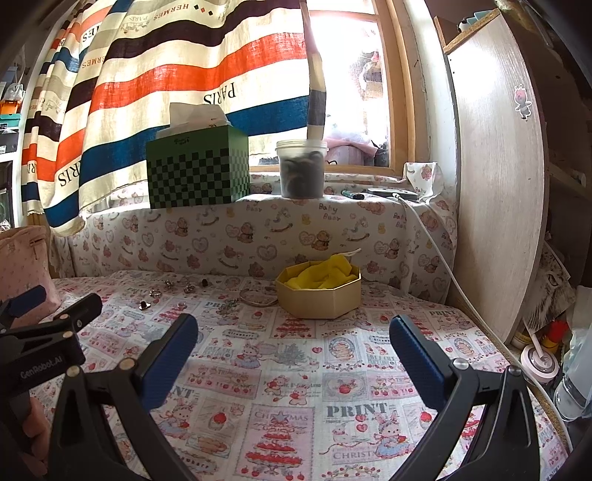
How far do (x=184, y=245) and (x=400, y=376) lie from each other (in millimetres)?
413

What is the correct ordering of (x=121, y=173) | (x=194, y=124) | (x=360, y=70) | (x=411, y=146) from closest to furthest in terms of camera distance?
(x=194, y=124) < (x=121, y=173) < (x=411, y=146) < (x=360, y=70)

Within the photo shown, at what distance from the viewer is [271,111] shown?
36.8 centimetres

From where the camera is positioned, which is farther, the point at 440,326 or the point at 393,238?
the point at 393,238

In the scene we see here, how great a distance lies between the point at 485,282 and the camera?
255mm

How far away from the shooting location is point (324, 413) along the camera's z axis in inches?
5.93

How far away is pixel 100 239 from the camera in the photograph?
413 mm

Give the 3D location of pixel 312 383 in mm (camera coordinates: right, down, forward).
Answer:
(17, 123, 181)

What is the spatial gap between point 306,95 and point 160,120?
0.289m

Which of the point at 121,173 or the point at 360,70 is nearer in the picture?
the point at 121,173

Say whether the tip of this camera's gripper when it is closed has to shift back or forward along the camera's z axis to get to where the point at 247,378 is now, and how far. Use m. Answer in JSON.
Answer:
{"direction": "forward", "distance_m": 0.057}

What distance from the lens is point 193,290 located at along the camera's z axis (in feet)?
1.171

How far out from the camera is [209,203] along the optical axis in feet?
1.167

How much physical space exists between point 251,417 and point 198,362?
86mm

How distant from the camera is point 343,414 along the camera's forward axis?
0.486 feet

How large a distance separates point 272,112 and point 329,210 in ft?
0.715

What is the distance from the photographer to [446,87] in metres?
0.287

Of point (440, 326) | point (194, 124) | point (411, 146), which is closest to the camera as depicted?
point (440, 326)

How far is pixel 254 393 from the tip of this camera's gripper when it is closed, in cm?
10.7

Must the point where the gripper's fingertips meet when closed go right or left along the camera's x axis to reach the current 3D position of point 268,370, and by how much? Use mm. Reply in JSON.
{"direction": "left", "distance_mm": 26}

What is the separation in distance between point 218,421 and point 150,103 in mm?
517

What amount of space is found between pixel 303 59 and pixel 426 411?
1.636 ft

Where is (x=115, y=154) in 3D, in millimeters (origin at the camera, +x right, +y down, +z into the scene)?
(-370, -197, 328)

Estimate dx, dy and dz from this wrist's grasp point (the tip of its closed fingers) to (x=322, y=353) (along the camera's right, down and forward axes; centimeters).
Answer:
(2.8, 7.2, 9.0)

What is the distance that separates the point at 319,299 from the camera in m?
0.271

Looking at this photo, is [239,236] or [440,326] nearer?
[440,326]

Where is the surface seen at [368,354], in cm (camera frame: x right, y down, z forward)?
(7.9, 11.1, 21.3)
